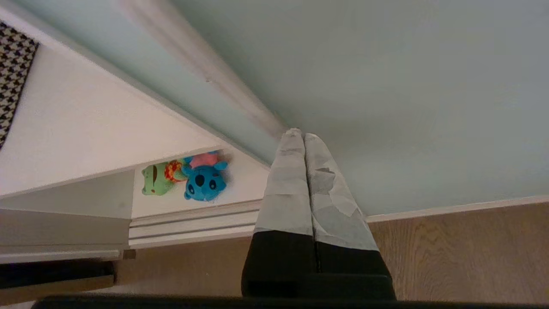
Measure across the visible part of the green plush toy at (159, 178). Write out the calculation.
Physical size ≈ 14.2 cm
Edges: (144, 182), (183, 174)
Size in pixels = √((183 - 144)² + (182 - 174)²) = 40 px
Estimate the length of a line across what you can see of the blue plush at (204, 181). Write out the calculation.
Physical size ≈ 11.8 cm
Edges: (186, 182), (224, 180)
Size in pixels = √((224 - 186)² + (182 - 180)²) = 38 px
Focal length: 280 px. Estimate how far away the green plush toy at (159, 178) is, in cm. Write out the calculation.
Distance from the camera = focal length · physical size / size in pixels = 280 · 14.2 / 40 = 99.4 cm
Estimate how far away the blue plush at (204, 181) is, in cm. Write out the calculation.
Distance from the camera = focal length · physical size / size in pixels = 280 · 11.8 / 38 = 86.9 cm
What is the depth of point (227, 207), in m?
0.925
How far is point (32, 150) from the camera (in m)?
0.572
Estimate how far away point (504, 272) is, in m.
0.701
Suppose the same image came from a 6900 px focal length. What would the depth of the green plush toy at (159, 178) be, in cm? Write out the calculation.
Distance from the camera = focal length · physical size / size in pixels = 6900 · 14.2 / 40 = 2449.5 cm
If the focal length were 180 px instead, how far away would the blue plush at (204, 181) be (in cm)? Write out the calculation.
Distance from the camera = focal length · physical size / size in pixels = 180 · 11.8 / 38 = 55.9 cm
